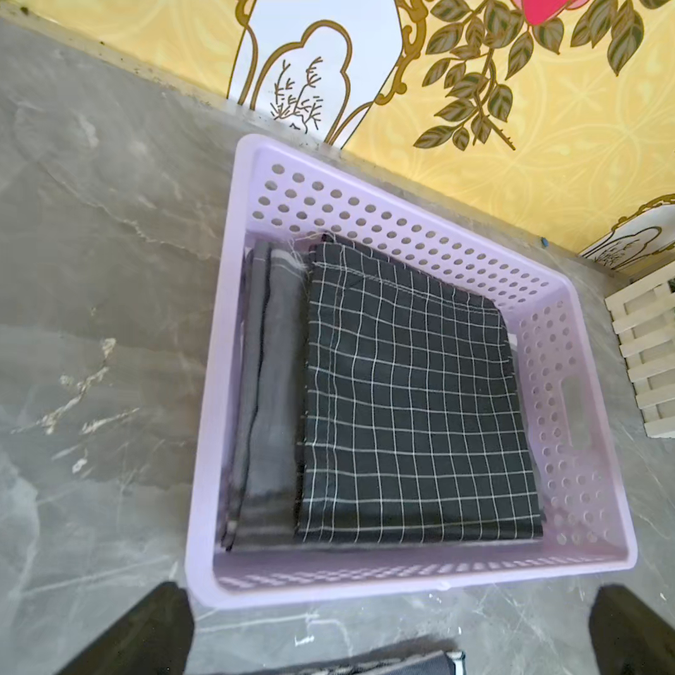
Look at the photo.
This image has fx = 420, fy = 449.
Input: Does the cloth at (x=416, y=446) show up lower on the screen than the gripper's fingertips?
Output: no
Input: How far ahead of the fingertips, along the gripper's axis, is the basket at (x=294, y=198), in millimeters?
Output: 269 millimeters
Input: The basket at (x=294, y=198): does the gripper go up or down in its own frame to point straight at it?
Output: up
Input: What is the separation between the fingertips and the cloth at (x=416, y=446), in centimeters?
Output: 22.4 centimeters
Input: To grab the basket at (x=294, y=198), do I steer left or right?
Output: left
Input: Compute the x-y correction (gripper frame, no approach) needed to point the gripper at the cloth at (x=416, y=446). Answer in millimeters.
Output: right: 25 millimeters, down: 104 millimeters
